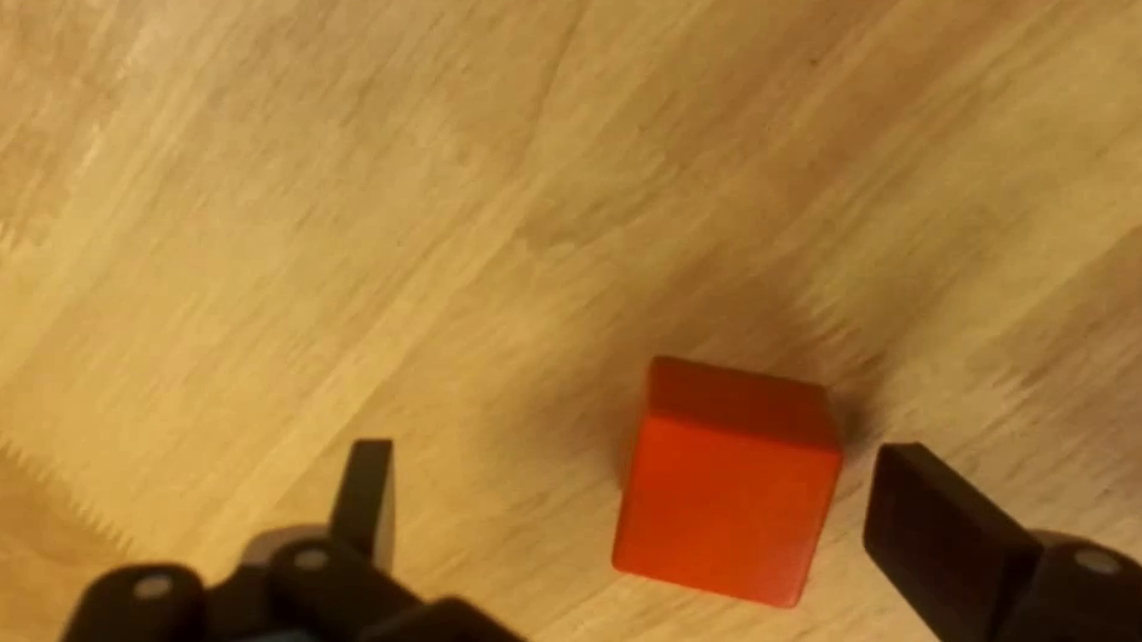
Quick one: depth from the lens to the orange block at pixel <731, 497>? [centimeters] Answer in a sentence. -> In this image, the depth of the orange block at pixel <731, 497> is roughly 15.1 cm.
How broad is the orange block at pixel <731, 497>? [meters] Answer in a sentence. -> The orange block at pixel <731, 497> measures 0.033 m across.
